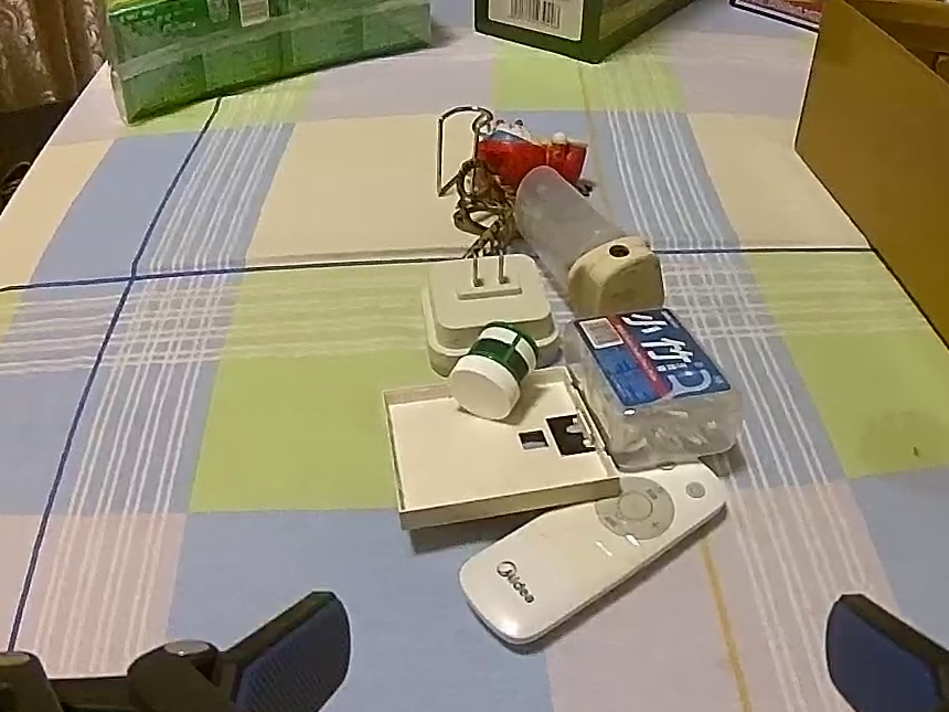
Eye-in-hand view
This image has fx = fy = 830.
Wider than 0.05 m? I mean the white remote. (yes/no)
no
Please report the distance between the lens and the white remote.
Depth: 0.310 m.
